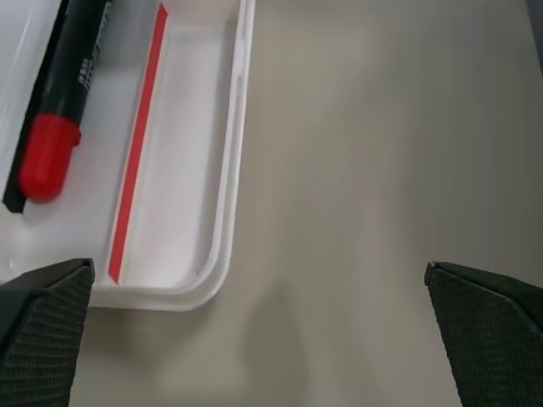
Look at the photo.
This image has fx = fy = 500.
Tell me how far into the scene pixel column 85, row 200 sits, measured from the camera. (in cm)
17.0 centimetres from the camera.

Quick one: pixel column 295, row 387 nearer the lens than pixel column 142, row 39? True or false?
True.

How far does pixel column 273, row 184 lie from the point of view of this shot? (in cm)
I'd estimate 19.4 centimetres.

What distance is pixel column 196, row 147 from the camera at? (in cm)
It's about 19.6 centimetres away.

